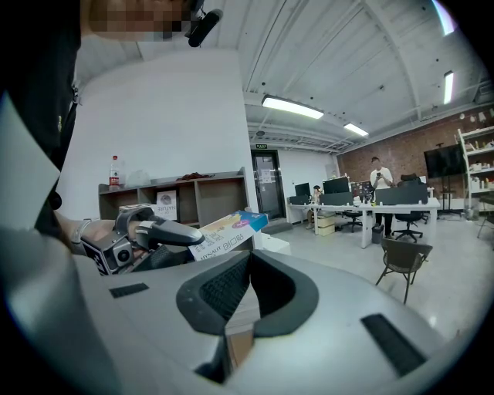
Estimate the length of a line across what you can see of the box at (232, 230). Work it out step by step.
True size ≈ 12.8 cm
Edges: (190, 252), (266, 214)
Size in the image = √((266 − 190)² + (252 − 214)²) = 85 px
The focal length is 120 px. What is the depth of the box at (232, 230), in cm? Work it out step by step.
Distance from the camera = focal length × true size / size in the image = 120 × 12.8 / 85 = 18.1 cm
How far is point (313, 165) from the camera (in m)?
4.31
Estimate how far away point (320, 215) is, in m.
2.65
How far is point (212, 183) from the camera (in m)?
0.65
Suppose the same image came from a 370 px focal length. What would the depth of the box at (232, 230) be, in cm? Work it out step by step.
Distance from the camera = focal length × true size / size in the image = 370 × 12.8 / 85 = 55.7 cm
